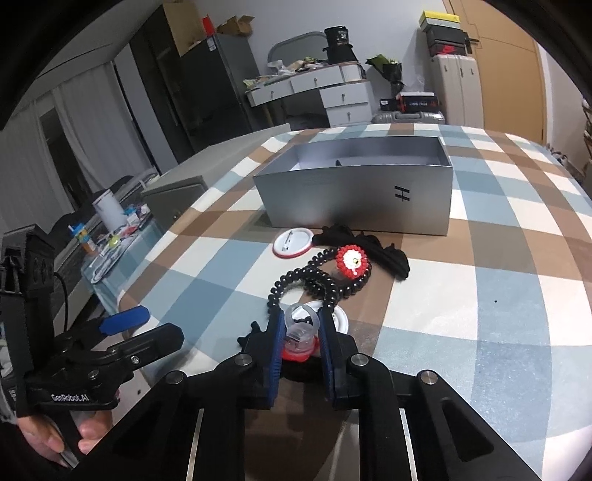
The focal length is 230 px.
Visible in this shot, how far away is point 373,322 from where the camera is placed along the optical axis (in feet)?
0.443

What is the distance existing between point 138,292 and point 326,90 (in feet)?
5.507

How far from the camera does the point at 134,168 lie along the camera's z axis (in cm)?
238.9

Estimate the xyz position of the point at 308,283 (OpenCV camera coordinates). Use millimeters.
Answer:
(5, 20, 165)

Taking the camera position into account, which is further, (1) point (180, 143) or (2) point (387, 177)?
(1) point (180, 143)

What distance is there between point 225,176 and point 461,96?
1534 millimetres

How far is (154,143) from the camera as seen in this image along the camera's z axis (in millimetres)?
2228

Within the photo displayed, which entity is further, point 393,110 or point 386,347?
point 393,110

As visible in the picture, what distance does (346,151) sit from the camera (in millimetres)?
247

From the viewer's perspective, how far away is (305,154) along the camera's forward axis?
271 mm

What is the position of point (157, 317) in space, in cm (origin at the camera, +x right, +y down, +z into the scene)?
(-14.8, 6.2, 19.3)

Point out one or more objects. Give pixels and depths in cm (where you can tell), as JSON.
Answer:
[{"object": "open silver box", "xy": [355, 207], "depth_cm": 19.0}, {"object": "checked tablecloth", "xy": [498, 295]}, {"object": "black bead bracelet", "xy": [314, 282]}, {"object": "small white disc", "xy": [339, 320]}, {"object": "red-rimmed pin badge", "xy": [293, 241], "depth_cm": 21.7}, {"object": "red beaded charm", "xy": [352, 261], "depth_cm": 14.9}]

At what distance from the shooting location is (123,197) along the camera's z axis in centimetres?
119.4

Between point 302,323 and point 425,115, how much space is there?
1416 millimetres

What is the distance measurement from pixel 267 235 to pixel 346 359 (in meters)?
0.184

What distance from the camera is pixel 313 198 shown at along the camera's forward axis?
20.1cm

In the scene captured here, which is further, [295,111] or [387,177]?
[295,111]

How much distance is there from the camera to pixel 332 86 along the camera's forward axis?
1280 millimetres
